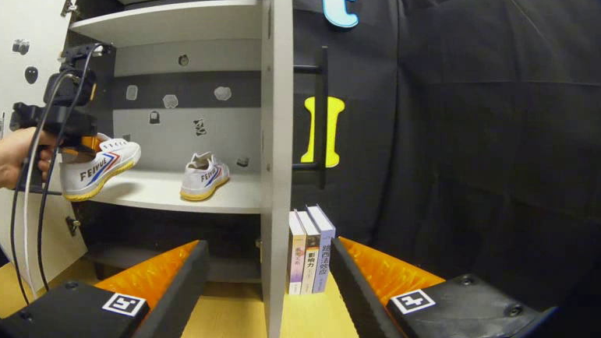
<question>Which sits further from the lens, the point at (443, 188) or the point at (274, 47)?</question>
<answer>the point at (443, 188)</answer>
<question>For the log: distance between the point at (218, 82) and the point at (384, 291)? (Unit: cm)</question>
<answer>71.1 cm</answer>
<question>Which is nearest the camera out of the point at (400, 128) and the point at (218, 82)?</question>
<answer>the point at (218, 82)</answer>
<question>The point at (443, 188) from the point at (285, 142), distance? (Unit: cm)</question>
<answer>88.0 cm</answer>
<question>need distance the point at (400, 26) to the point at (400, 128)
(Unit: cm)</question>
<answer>56.4 cm</answer>
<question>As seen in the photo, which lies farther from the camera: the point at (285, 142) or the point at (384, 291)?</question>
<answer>the point at (285, 142)</answer>
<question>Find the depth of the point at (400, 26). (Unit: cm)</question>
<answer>94.3 cm</answer>
